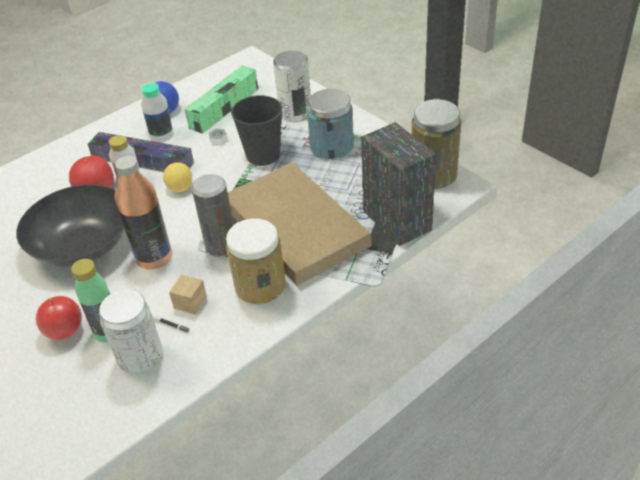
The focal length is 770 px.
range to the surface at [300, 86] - 1.4 m.
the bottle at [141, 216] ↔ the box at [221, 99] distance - 0.4 m.
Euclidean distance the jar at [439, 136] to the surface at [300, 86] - 0.3 m.
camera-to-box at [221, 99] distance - 1.5 m.
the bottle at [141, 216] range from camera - 1.1 m.
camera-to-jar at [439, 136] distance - 1.2 m.
